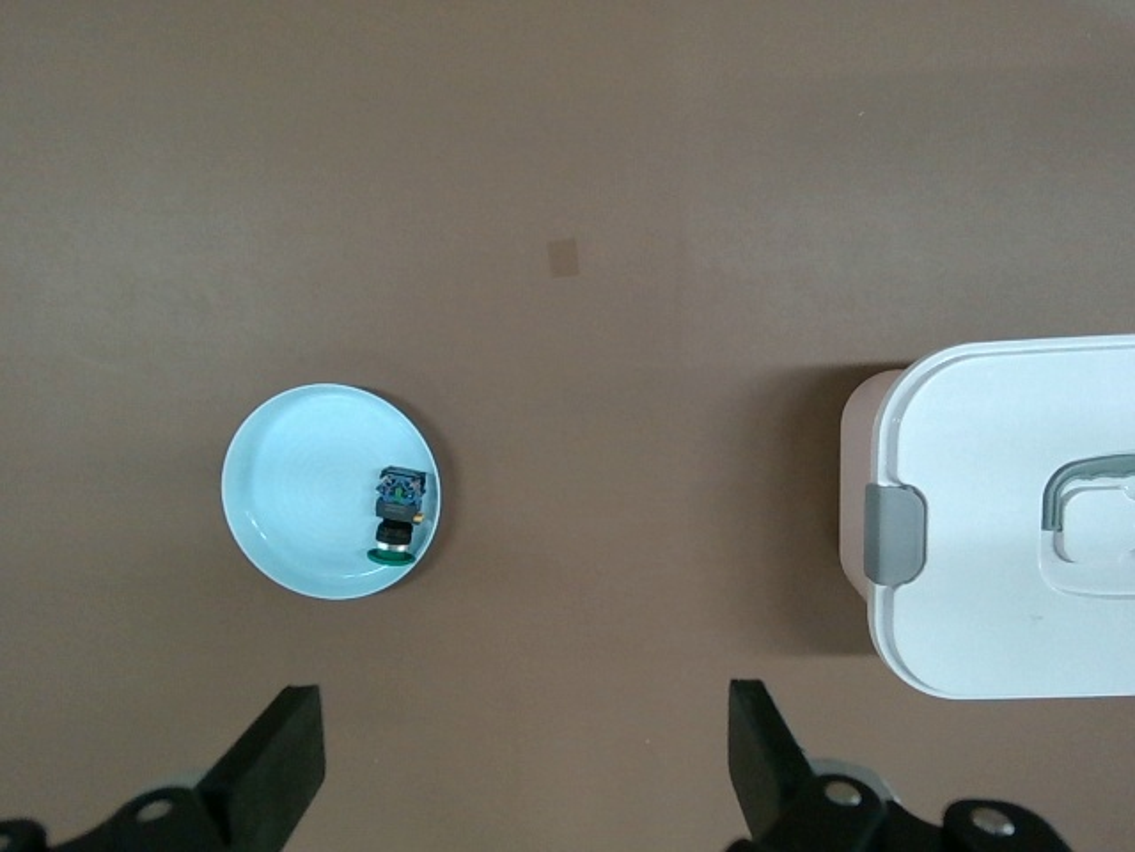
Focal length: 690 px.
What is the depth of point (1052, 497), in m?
0.429
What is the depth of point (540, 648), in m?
0.609
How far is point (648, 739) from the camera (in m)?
0.619
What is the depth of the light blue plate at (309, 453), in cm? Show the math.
Physical size ≈ 18.4 cm
Opposite edges: (253, 413), (409, 569)
Apparent size = √((409 − 253)² + (569 − 413)²) = 221 px
Depth = focal length × physical size / apparent size = 690 × 18.4 / 221 = 57.4 cm
